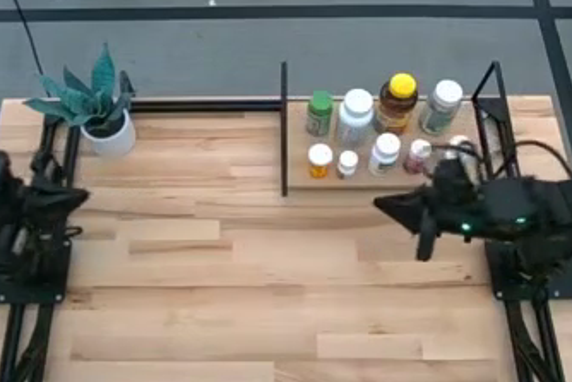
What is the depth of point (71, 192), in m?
0.735
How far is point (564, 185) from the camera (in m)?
0.743
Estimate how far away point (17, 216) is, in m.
0.711
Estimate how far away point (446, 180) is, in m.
0.730
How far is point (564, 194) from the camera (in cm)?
73.8
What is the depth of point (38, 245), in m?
0.930
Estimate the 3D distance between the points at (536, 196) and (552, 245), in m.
0.261
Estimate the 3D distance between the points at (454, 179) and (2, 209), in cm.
59.7
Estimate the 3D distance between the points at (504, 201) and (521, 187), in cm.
2.9
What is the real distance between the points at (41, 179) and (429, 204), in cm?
55.1
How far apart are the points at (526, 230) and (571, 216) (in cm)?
5.8
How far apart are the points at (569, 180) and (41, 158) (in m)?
0.733
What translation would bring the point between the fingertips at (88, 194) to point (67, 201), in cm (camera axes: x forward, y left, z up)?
-0.8, 2.5, -0.9
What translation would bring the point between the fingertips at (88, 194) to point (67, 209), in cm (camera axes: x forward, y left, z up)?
0.0, 2.8, -2.1
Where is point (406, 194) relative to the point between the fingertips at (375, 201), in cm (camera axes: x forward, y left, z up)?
-1.2, -4.4, 1.1
